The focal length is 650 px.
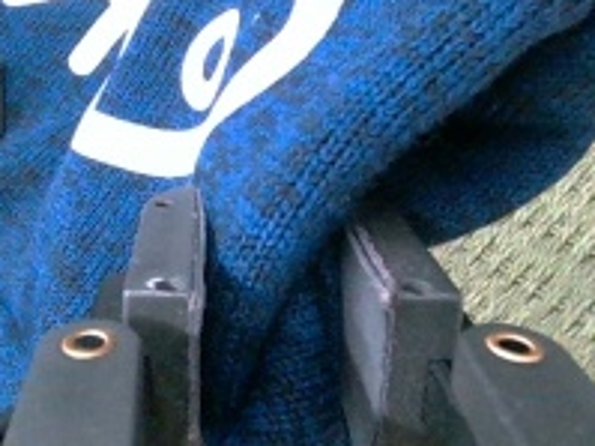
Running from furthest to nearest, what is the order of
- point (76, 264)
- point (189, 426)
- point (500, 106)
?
point (76, 264)
point (500, 106)
point (189, 426)

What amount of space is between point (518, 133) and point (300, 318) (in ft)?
0.141

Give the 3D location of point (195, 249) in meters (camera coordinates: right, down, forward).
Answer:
(-0.012, 0.003, 0.078)

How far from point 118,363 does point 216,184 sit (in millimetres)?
35

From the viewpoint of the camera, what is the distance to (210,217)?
88mm

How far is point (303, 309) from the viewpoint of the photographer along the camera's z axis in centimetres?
8.7

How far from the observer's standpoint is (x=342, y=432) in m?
0.089

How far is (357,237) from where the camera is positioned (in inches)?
3.34

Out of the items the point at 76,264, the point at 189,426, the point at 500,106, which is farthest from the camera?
the point at 76,264

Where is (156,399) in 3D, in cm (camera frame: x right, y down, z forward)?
(-1.6, 1.9, 7.1)

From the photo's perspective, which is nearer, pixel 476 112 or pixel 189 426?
pixel 189 426

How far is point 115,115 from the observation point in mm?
128

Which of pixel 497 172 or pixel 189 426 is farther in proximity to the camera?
pixel 497 172

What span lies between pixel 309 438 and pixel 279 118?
4.2 cm

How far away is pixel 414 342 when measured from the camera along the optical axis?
2.90 inches

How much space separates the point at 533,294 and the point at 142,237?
245 mm

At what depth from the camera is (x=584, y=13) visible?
86 mm

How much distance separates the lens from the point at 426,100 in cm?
7.9

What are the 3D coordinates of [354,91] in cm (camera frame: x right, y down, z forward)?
(0.7, -1.6, 8.1)

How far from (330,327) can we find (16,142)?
12.9cm

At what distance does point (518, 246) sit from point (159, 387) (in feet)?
0.862

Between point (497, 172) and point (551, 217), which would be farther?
point (551, 217)

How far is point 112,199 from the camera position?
118mm
